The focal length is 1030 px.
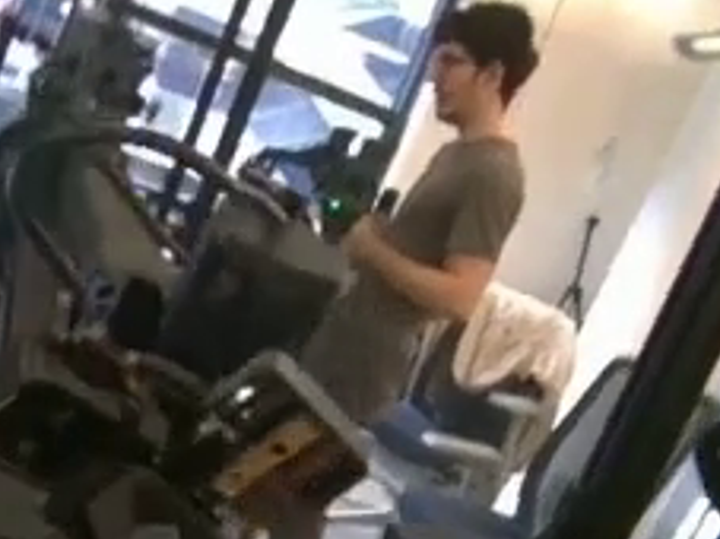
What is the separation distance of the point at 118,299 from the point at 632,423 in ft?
1.171

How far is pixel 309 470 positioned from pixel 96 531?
3.08 inches

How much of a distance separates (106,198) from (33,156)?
93mm

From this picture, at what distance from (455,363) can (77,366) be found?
3.301 meters

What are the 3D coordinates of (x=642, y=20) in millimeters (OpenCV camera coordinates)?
(1143, -1016, 4644)

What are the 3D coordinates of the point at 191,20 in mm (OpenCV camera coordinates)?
(-704, -1012, 4297)

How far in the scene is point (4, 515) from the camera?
57.5 cm

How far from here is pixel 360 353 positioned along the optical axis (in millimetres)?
2351

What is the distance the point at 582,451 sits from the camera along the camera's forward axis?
9.816 ft

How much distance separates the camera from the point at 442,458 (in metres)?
3.378

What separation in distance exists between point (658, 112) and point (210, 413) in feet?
14.883

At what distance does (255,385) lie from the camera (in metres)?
0.352

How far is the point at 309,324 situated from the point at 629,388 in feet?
1.041

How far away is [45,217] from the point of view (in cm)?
63.3

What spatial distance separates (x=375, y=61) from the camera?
4640 millimetres

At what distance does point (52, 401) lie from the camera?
0.363 meters

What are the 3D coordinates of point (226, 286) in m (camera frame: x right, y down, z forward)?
(-0.055, 0.007, 0.419)

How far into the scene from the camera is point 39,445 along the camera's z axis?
374 millimetres
